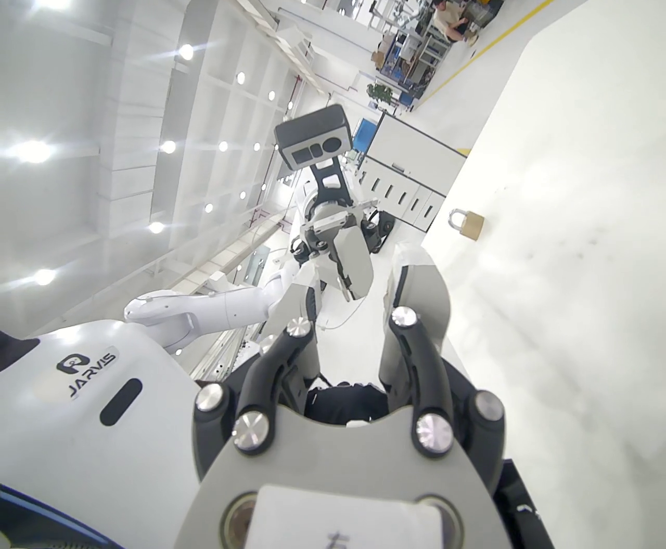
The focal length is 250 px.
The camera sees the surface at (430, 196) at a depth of 1782 millimeters.
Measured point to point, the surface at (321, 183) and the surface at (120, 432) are 393 millimeters apart.
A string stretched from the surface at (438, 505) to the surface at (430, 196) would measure 1936 millimeters.
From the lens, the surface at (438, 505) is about 45 millimeters away.
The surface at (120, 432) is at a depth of 287 millimeters.
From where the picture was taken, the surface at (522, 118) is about 427 millimeters away.
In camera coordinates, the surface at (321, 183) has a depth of 298 millimeters.
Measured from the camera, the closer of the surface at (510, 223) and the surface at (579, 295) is the surface at (579, 295).
